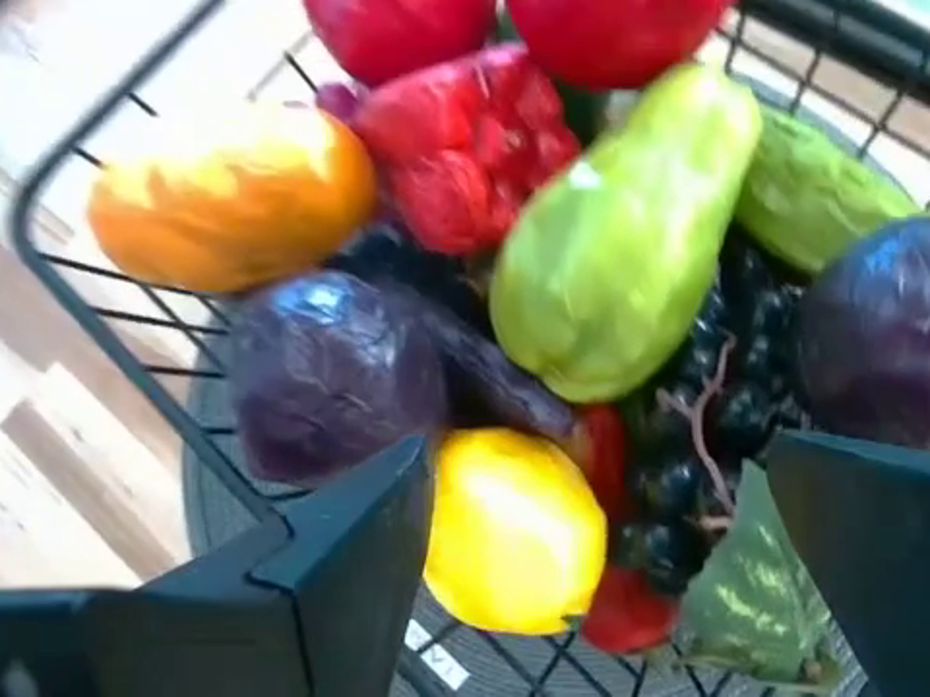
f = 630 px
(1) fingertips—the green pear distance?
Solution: ~6.8 cm
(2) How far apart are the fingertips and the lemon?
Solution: ~6.8 cm
